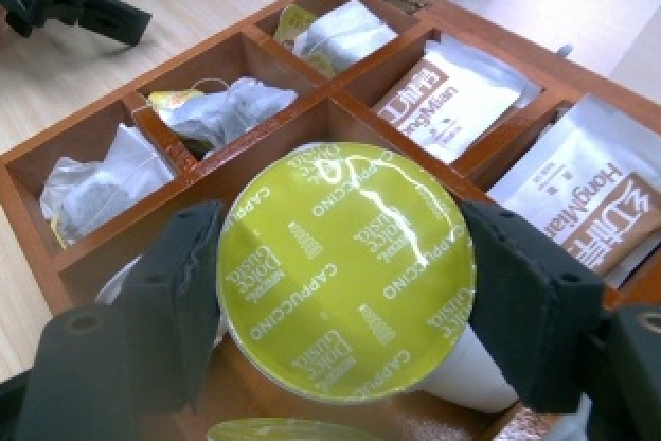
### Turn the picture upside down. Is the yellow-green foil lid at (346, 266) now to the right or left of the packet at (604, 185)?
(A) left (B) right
(B)

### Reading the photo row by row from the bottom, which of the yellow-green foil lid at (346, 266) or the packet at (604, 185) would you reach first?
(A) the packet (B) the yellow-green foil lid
(B)

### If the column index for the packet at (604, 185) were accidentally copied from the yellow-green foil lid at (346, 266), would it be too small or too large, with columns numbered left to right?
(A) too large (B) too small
(B)

